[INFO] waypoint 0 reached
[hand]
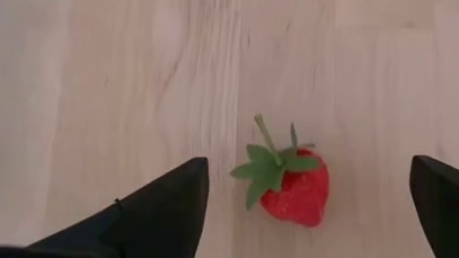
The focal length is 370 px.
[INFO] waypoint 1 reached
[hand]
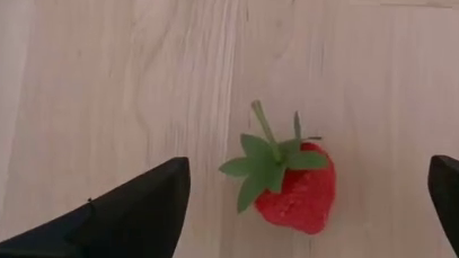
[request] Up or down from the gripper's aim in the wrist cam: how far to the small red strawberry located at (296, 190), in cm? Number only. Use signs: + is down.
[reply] 1.0
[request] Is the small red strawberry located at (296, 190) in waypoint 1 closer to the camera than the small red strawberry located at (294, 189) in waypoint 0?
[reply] Yes
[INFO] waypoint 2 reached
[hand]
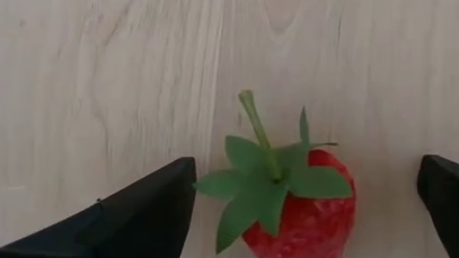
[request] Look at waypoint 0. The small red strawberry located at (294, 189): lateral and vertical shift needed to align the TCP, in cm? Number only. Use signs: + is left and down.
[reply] [0.2, 2.2]
